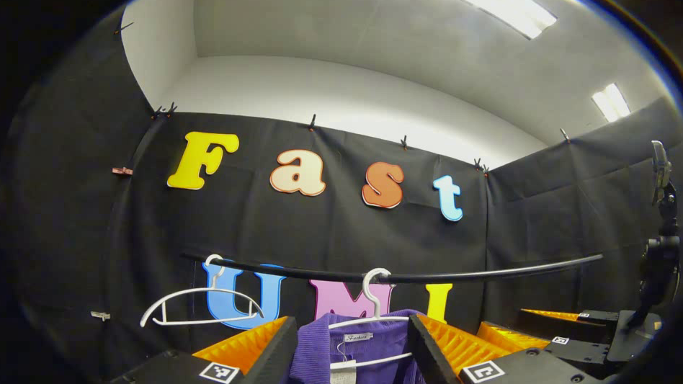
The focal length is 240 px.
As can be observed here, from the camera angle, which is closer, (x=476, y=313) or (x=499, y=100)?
(x=476, y=313)

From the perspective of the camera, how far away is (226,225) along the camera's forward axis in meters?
0.785

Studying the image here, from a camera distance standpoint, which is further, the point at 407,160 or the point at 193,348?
the point at 407,160

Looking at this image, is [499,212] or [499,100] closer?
[499,212]

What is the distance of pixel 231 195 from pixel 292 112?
107.3cm

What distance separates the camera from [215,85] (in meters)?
1.703

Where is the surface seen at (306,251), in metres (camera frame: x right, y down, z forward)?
(-0.130, 0.245, 0.813)

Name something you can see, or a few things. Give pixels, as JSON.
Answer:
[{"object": "white hanger", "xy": [377, 305]}]

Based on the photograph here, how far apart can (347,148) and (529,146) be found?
2237 mm

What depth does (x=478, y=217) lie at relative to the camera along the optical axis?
1.025 m

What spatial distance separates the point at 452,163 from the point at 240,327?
4.393 ft

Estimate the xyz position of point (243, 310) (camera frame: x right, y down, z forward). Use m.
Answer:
(-0.367, 0.477, 0.681)

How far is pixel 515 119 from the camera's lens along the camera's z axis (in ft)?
6.546

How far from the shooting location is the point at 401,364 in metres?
0.294

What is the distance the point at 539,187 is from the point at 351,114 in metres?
1.408

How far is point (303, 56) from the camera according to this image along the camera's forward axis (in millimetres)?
2028

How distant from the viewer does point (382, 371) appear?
285 millimetres

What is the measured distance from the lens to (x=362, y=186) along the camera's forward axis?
0.982m
